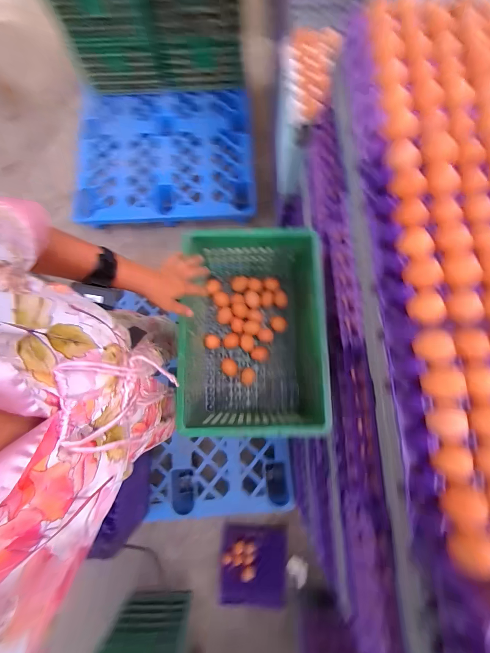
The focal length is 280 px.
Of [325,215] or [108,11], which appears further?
[108,11]

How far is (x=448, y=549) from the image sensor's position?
33.6 centimetres

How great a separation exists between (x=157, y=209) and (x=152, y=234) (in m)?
0.145

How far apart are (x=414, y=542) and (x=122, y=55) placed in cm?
217.7

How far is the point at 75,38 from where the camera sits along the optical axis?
136.3 centimetres

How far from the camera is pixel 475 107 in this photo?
439mm

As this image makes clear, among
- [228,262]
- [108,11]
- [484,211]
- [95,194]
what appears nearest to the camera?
[484,211]

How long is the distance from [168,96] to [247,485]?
2.171 metres

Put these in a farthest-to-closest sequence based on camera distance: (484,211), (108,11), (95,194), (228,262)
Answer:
(95,194) → (108,11) → (228,262) → (484,211)

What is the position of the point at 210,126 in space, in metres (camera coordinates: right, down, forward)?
(-0.198, -1.141, 1.583)

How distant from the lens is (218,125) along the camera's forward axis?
157.4 centimetres

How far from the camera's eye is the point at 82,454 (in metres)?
0.255

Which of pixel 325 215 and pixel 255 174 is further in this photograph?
pixel 255 174

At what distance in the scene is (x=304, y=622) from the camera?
1146mm

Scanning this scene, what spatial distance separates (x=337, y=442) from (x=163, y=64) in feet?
6.599

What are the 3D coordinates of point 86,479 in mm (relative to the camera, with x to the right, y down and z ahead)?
(-146, 140, 255)

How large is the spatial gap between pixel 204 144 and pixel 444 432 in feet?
5.807

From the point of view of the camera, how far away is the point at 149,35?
138.0cm

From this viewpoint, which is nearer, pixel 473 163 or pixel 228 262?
pixel 473 163

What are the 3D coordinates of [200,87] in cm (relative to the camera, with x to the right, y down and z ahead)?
(-26.2, -140.6, 163.2)

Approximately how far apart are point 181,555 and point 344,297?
1.391 m

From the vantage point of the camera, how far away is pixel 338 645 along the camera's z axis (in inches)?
38.79

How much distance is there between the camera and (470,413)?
36.3 cm
